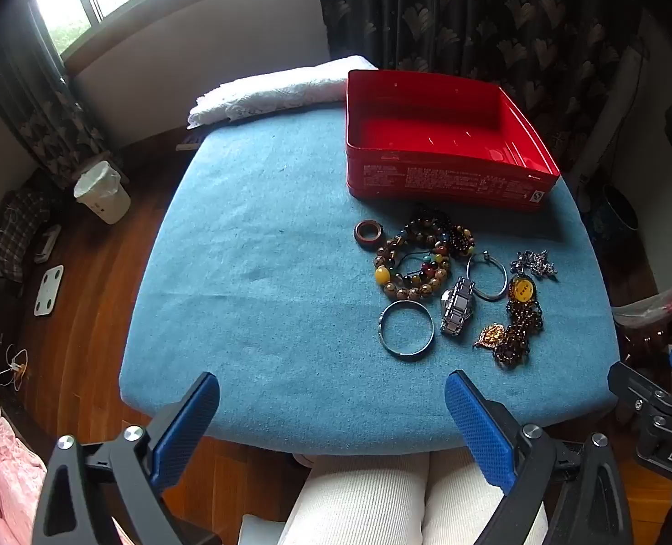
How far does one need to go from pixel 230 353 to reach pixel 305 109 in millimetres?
402

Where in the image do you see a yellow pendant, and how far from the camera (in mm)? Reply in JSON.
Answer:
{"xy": [521, 289], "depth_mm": 235}

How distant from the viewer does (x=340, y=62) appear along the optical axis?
0.45 m

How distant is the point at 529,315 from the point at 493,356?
55 millimetres

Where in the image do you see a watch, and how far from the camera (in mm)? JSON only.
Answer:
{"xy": [457, 312], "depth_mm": 223}

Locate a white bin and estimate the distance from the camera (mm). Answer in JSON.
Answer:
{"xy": [102, 193], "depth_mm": 939}

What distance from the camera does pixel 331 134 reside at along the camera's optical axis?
1.229 ft

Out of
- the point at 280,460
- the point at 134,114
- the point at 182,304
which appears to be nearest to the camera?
the point at 182,304

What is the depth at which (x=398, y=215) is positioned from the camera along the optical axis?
0.966 feet

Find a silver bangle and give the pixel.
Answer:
[406,329]

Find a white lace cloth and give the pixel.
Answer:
(273, 95)

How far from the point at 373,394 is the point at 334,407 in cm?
3.3

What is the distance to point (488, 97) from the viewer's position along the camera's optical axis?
35.3cm

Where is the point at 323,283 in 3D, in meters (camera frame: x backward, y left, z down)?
(-0.263, 0.011, 0.010)

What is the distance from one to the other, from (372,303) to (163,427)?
0.20 m

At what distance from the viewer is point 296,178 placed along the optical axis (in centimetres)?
33.3

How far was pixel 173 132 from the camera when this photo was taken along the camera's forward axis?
3.902 feet

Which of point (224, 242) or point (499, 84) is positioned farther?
point (499, 84)

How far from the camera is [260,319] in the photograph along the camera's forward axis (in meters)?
0.25

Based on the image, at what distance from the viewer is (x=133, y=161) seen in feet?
4.21

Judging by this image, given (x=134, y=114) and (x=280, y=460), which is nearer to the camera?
(x=280, y=460)

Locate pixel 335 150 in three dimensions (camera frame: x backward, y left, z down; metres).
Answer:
(-0.354, 0.000, -0.166)

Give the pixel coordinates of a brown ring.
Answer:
(369, 232)
